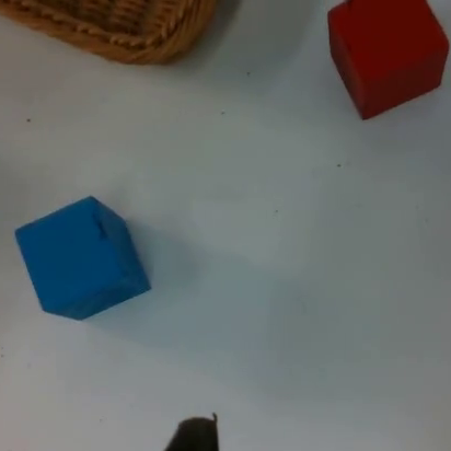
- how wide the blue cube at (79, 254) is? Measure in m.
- 0.062 metres.
